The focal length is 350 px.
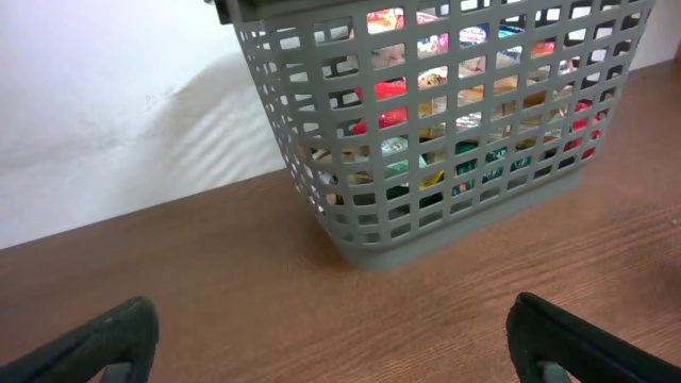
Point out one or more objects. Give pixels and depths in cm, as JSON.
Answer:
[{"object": "white wall", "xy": [128, 96], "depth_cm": 51.9}]

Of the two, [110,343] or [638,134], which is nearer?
[110,343]

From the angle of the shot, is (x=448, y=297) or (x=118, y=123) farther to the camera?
(x=118, y=123)

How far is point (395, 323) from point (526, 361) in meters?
0.225

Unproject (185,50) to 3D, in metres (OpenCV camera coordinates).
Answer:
(-0.235, -0.213, 0.515)

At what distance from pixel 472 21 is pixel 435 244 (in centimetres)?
21.7

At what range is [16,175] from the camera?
1.701 ft

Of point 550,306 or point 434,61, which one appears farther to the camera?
point 434,61

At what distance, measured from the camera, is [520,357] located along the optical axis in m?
0.090

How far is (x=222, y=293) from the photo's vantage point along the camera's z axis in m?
0.371

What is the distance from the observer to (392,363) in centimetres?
26.9

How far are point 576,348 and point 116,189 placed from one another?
2.144ft

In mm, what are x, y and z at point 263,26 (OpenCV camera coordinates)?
(-53, -112, 231)

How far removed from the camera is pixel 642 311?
10.63 inches

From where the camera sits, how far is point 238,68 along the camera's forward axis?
54.7cm

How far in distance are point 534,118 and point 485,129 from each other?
0.219ft

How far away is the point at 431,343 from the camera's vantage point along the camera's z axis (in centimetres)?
27.9

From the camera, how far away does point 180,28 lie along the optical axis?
0.501 m
